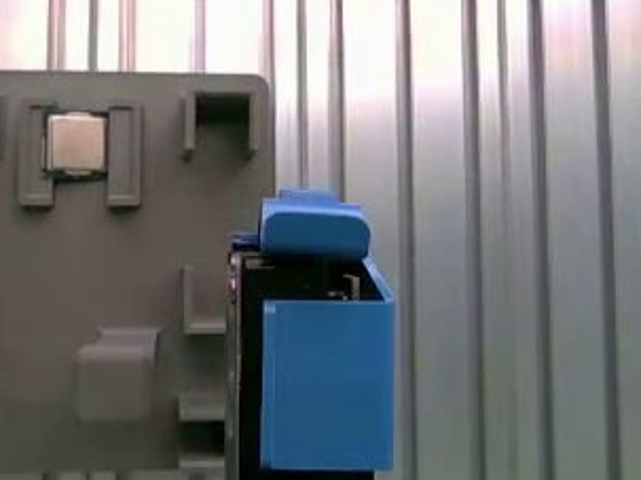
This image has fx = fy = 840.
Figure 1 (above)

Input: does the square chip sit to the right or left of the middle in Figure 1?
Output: left
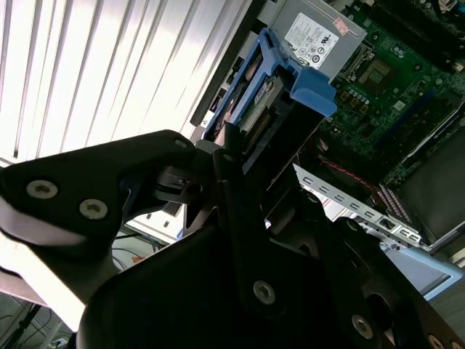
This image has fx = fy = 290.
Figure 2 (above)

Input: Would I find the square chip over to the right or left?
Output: right
